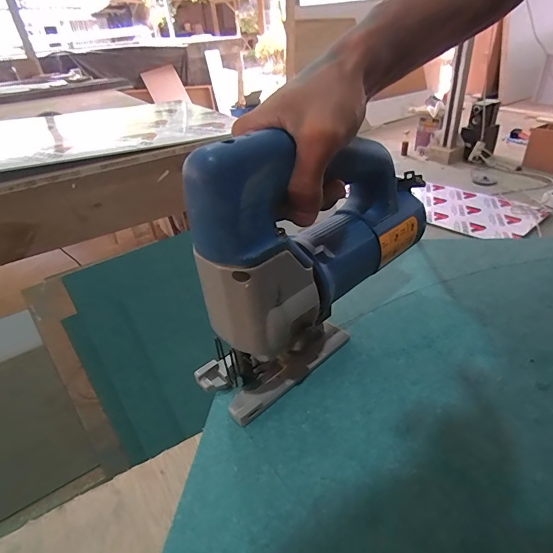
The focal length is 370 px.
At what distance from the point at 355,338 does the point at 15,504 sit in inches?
43.33

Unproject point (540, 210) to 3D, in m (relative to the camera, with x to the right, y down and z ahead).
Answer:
(1.607, -0.402, 2.278)

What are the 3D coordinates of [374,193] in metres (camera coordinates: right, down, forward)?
(0.087, -0.074, 0.331)

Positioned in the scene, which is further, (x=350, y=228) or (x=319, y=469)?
(x=350, y=228)

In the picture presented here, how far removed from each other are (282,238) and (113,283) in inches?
35.97

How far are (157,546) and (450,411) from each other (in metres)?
0.226

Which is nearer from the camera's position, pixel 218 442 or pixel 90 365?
pixel 218 442

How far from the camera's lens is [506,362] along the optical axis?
0.329 metres

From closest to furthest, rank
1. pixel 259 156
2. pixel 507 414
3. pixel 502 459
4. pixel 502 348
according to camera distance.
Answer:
pixel 259 156, pixel 502 459, pixel 507 414, pixel 502 348

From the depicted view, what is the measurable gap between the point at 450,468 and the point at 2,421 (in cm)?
106.1

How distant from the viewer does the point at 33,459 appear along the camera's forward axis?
0.964 meters

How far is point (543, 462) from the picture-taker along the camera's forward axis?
0.841 ft

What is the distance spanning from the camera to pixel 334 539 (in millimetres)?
226

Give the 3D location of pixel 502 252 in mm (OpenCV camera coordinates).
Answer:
(286, -30, 473)

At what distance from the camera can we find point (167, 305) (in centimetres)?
111.3

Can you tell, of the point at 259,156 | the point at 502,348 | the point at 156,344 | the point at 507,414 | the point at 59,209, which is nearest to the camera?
the point at 259,156

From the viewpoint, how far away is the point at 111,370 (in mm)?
1047

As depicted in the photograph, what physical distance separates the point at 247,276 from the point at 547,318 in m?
0.314

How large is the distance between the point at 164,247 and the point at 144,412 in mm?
473

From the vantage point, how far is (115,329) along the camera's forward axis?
1.053 metres

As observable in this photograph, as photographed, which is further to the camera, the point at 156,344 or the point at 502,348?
the point at 156,344

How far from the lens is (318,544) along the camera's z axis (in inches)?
8.81

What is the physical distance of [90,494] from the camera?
0.862 ft
